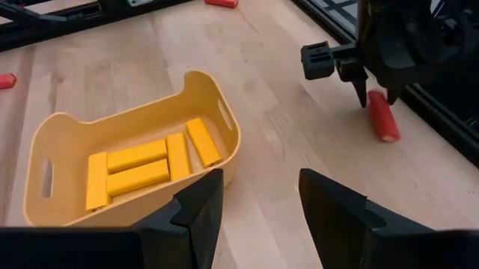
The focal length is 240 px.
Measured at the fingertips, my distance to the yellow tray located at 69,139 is 27 cm.
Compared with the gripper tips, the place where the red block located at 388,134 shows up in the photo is higher.
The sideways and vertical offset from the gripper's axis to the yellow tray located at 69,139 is 21 cm left and 5 cm down.
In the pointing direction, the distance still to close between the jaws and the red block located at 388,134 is 18 cm.
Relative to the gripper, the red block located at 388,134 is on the right.
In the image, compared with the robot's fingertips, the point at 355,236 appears lower.
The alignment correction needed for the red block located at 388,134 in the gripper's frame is 17 cm right and 5 cm down.
